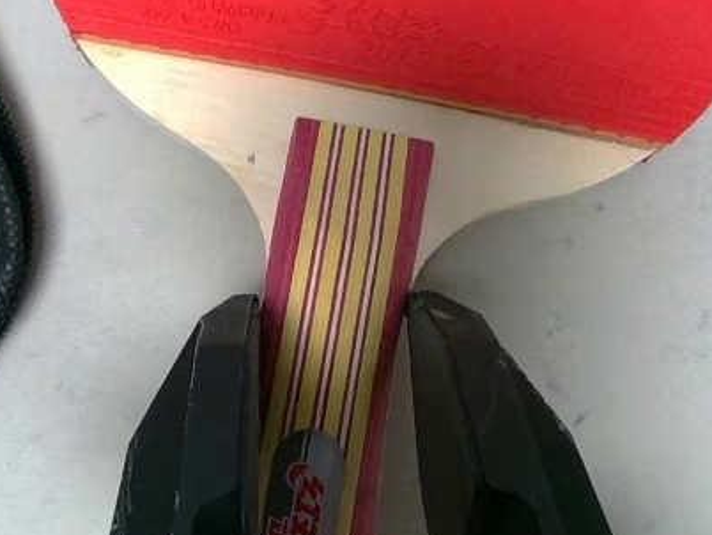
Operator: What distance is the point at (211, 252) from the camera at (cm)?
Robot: ~13.2 cm
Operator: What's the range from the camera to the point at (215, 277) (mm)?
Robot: ~131 mm
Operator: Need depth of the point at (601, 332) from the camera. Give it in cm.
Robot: ~13.8 cm
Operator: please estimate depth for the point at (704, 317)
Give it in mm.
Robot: ~140 mm
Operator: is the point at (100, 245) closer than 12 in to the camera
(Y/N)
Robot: Y
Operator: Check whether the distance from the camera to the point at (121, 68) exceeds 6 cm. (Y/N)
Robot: Y
